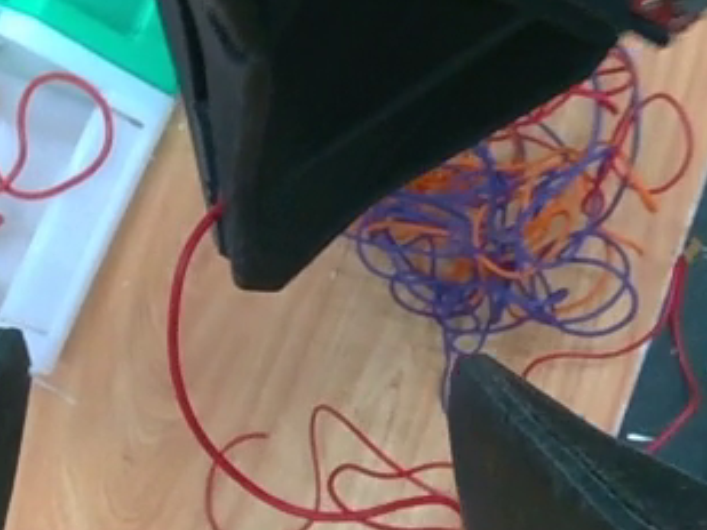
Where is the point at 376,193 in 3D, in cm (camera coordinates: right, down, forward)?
(0.3, -1.3, 17.7)

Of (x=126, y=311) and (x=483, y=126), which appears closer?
(x=483, y=126)

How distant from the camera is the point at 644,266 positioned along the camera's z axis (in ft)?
1.235

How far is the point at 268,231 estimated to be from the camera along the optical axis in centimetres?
16.9

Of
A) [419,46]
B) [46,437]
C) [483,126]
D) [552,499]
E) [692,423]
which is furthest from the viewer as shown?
[46,437]

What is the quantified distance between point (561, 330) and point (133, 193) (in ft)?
0.592

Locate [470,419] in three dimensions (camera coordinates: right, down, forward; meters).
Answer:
(0.015, 0.021, 0.136)

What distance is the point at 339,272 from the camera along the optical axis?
39.2 centimetres

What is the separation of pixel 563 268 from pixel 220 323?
0.440 feet

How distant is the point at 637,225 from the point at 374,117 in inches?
9.65

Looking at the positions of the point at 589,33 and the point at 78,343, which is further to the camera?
the point at 78,343

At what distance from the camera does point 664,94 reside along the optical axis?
1.262ft

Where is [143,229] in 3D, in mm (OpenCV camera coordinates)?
(-89, -15, 408)

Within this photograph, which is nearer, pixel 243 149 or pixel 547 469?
pixel 547 469

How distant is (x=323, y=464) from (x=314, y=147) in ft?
0.809

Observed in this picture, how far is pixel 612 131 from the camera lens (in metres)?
0.386

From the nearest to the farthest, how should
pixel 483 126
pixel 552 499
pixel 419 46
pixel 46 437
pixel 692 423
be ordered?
pixel 552 499 → pixel 419 46 → pixel 483 126 → pixel 692 423 → pixel 46 437

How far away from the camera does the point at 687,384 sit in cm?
37.6

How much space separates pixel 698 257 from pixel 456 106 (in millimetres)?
247

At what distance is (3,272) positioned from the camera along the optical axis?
1.350 ft

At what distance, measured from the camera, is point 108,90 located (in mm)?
364

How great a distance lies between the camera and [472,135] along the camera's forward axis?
170 mm

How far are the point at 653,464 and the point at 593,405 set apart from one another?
0.276m
